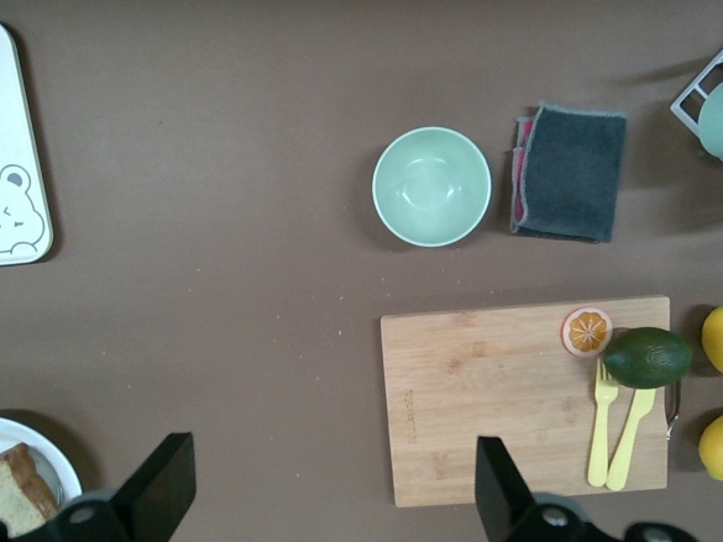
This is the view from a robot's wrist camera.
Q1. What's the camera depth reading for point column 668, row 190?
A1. It's about 52.5 cm away.

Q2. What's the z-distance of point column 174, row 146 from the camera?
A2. 54.0 cm, roughly.

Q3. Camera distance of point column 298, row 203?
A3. It's about 54.4 cm away.

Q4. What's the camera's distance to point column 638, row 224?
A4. Depth: 53.1 cm.

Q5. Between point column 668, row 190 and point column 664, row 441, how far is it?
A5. I'd say 29.4 cm.

